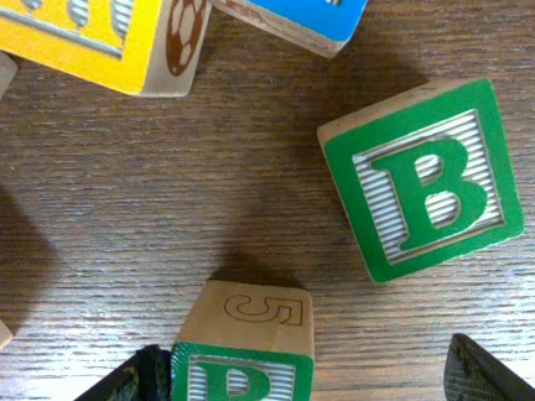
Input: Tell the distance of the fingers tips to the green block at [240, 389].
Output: 0.014 meters
